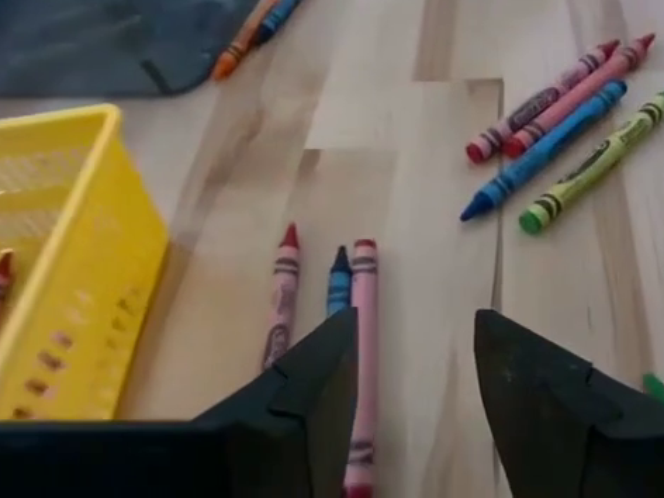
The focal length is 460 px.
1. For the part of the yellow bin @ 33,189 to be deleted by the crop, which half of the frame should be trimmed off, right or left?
left
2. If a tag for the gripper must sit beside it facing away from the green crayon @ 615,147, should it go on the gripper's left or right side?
left
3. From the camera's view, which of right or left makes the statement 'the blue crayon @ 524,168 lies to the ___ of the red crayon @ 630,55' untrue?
right
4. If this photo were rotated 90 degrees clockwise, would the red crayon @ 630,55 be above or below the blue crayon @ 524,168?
below
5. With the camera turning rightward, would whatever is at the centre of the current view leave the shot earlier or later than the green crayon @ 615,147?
earlier
